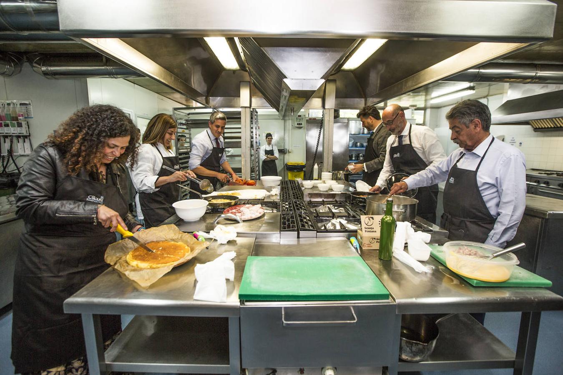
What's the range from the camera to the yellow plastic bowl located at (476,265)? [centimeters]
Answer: Maybe 116.6 centimeters.
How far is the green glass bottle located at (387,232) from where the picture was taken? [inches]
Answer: It's about 53.0 inches away.
